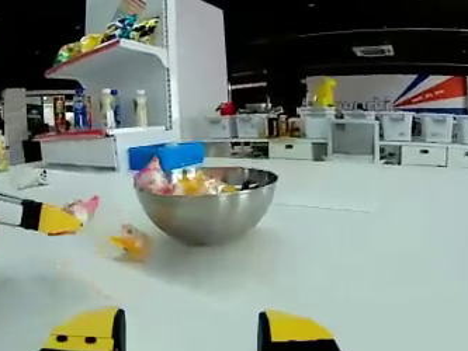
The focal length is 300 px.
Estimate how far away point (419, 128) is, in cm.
188.6
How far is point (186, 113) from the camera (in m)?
3.231
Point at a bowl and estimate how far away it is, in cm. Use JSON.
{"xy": [207, 218], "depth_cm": 33.2}
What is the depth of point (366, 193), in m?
0.611
